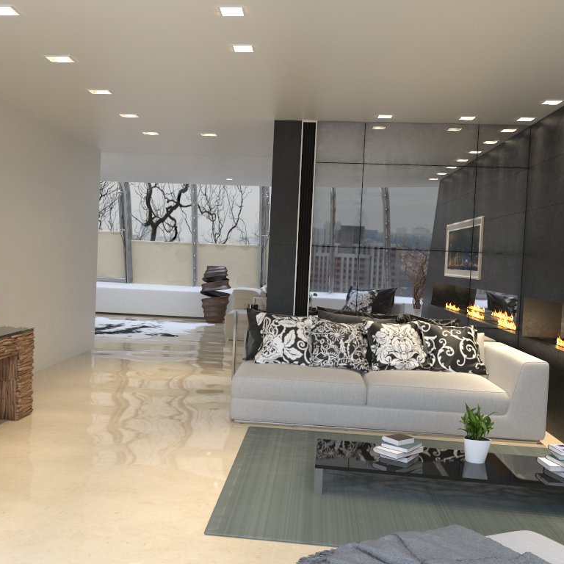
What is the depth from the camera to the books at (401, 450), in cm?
419.4
